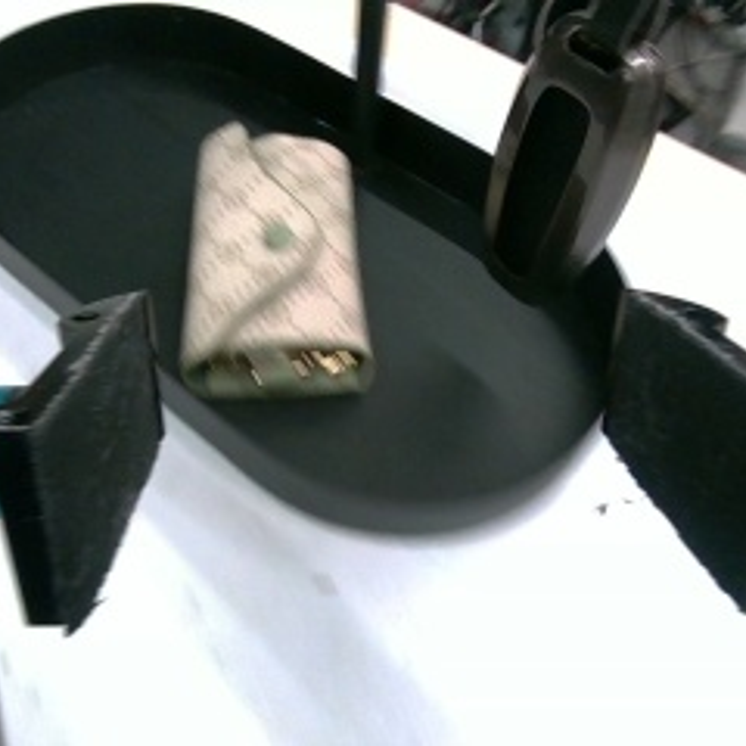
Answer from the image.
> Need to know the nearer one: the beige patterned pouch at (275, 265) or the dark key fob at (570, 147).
The dark key fob.
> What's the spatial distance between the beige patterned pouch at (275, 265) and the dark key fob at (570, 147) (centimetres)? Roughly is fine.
10 centimetres.
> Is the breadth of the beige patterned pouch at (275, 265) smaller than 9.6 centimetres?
Yes.
